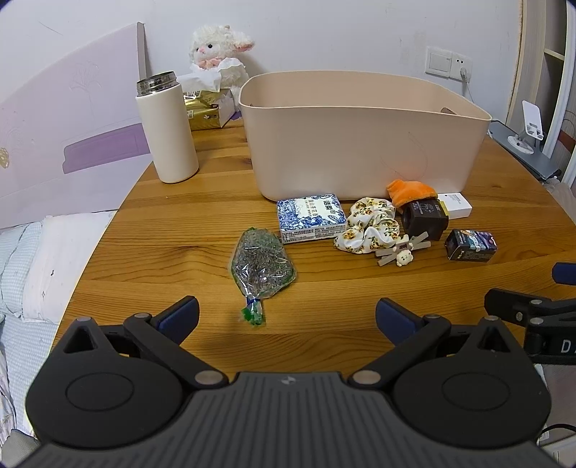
Figure out whether the spot at (394, 234) or the thermos at (167, 128) is nearer the camera. The spot at (394, 234).
quick q: the spot at (142, 325) under 0.05 m from the cam? Answer yes or no. No.
From where this photo was taken, how far away is the spot at (275, 87)? 0.350 m.
How far would I have to move to get from the thermos at (167, 128) to the spot at (142, 325) in a straight line? 0.279 m.
Say which is nearer to the lens: the spot at (242, 184) or the beige bin at (364, 144). The beige bin at (364, 144).
When you look at this photo, can you tell me which of the two, the sachet at (262, 259) or the spot at (195, 235), is positioned farther away from the camera that took it? The spot at (195, 235).
Straight-line distance, the beige bin at (364, 144) to the sachet at (262, 259)? 0.136 m.
